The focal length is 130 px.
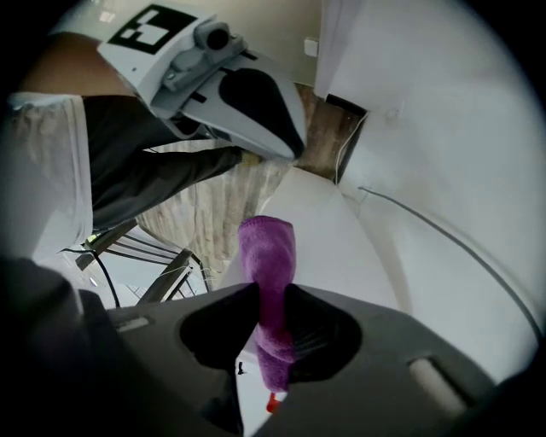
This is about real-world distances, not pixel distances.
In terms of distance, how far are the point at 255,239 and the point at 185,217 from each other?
1544mm

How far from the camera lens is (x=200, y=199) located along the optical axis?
1.115m

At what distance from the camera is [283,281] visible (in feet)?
0.335

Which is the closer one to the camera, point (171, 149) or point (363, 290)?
point (363, 290)

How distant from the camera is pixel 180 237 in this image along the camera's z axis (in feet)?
5.065

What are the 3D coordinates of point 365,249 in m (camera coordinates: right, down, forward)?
(0.213, 0.074, 0.259)

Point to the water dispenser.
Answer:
(333,248)

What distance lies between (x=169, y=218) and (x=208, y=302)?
1882 mm

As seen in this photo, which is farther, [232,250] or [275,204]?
[232,250]

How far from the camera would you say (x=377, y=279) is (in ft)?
0.624

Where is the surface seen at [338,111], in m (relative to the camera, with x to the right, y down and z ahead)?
(0.372, -0.618, 0.574)

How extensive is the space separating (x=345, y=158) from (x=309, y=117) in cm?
32.2

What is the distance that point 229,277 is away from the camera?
0.168 meters

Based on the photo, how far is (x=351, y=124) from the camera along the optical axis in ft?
1.933

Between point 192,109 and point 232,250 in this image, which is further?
point 232,250

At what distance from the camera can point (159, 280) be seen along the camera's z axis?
1.293 metres

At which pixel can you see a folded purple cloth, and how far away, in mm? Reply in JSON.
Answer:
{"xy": [269, 248], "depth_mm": 110}

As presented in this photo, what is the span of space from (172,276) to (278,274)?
2.055 m

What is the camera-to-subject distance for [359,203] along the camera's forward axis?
0.412m
